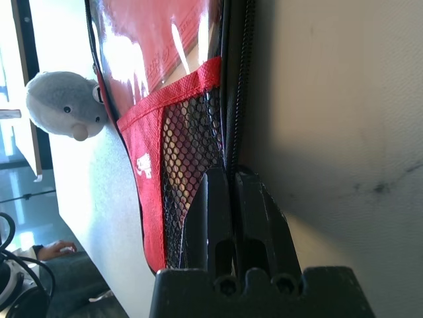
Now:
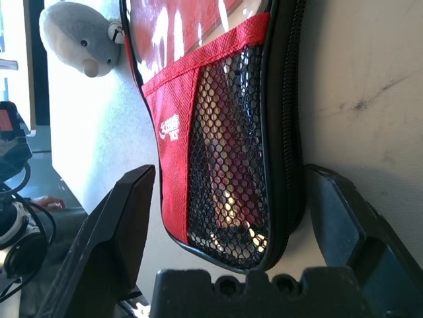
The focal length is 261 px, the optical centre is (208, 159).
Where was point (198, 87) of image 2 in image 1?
[163, 126]
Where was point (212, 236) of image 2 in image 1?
hidden
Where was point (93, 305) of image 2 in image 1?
on the gripper
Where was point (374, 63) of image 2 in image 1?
[333, 87]
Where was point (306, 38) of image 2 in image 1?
[263, 67]
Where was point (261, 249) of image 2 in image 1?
hidden
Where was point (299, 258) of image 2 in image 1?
hidden
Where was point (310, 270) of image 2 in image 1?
on the gripper
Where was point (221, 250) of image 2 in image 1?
hidden
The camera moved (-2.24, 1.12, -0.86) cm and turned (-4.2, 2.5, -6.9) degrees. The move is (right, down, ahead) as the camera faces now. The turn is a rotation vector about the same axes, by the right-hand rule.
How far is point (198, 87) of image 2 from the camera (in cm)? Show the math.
Same point in image 1: (163, 126)
Lens distortion: small
With the camera's turn undone = (163, 126) rotated by (4.2, -2.5, 6.9) degrees = (156, 100)
Parallax in x = 156 - 198 = -42 px
Pixels from centre = 156 - 208 = -52 px
Depth = (focal length * move right - pixels from centre * move ahead) / parallax = (261 * (-2.24) - (-52) * (-0.86)) / (-42) = (-584.64 - 44.72) / (-42) = -629.36 / (-42) = 15.0 cm
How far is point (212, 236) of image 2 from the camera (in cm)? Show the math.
Same point in image 1: hidden, so can't triangulate
Depth by eye: about 15.7 cm
